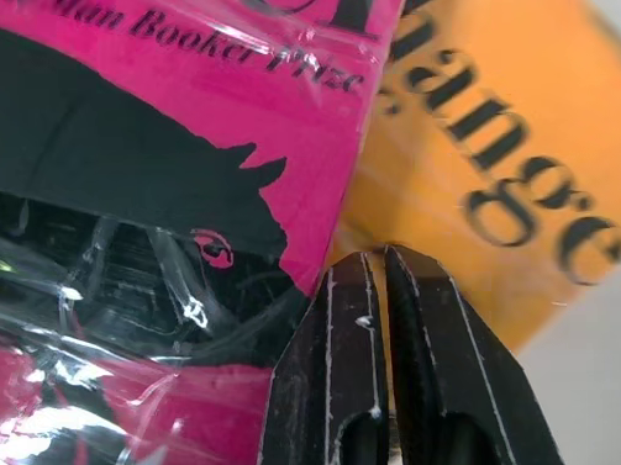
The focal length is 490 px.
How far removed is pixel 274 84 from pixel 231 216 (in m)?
0.028

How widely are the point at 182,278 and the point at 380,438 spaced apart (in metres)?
0.047

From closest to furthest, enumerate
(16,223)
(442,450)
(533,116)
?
(442,450) < (16,223) < (533,116)

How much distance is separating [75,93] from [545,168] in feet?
0.354

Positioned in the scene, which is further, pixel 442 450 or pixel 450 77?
pixel 450 77

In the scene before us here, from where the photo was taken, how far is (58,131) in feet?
0.301

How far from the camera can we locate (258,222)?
0.302ft

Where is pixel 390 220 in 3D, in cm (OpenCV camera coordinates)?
(1.9, -0.3, 11.4)

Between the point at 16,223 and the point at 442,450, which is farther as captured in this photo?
the point at 16,223

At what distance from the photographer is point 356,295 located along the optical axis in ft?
0.282

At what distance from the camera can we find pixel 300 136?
0.311ft

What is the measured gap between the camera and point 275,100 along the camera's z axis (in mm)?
96

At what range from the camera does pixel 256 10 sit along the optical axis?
0.328 ft

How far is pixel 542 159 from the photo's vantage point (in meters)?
0.119

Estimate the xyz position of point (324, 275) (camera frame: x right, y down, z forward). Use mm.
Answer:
(3, 8, 93)

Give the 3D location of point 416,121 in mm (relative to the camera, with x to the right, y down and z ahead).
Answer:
(26, -27, 118)

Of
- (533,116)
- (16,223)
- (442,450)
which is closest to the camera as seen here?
(442,450)

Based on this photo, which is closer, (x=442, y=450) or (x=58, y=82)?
(x=442, y=450)

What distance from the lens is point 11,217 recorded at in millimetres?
90

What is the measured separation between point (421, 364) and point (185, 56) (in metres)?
0.074

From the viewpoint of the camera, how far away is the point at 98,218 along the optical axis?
0.091 metres

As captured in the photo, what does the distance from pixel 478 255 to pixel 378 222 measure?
0.025 metres
